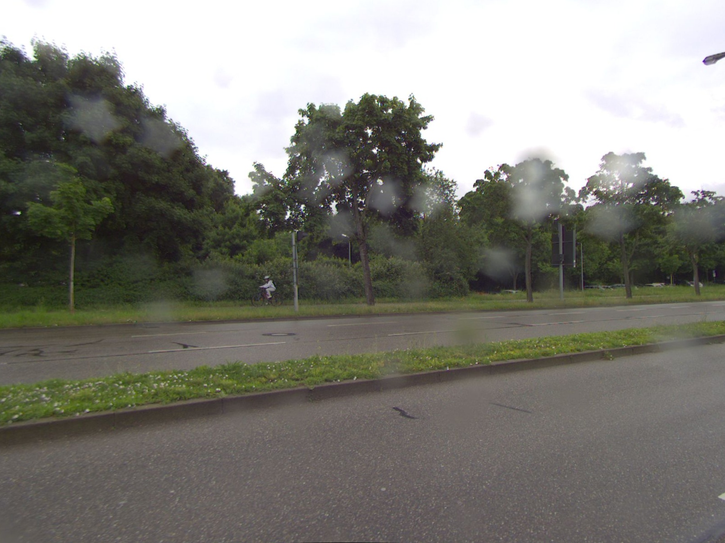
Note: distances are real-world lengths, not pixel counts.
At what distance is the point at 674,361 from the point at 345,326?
26.3 ft

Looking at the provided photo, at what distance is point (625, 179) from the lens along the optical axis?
115ft

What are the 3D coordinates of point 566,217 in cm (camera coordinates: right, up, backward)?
(1160, 294, -2587)

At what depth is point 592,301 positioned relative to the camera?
2973cm

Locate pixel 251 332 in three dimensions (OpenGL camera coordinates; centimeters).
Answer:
(-302, -160, -1196)

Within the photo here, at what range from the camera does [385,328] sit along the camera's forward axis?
12607mm

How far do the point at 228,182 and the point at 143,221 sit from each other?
23.3 meters

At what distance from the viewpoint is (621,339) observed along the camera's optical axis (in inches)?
361

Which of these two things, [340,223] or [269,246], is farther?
[269,246]

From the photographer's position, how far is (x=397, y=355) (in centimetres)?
661

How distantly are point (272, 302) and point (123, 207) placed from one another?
8.52m

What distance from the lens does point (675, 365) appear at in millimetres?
7587

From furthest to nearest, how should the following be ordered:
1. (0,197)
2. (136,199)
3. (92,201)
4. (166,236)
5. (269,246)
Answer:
(269,246) > (166,236) > (136,199) > (0,197) > (92,201)

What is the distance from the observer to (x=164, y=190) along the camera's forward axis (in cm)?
2232

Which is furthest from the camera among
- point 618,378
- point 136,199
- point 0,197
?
point 136,199

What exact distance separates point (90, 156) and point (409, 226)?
15637mm

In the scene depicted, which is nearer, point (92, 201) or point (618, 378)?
point (618, 378)

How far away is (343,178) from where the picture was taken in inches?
1034

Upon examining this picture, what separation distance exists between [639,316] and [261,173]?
15.8 meters

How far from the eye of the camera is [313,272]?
27.3m

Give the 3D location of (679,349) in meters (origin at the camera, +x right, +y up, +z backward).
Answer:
(6.45, -1.52, -9.26)

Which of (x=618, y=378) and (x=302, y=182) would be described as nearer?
(x=618, y=378)

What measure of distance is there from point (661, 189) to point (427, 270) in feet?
59.5
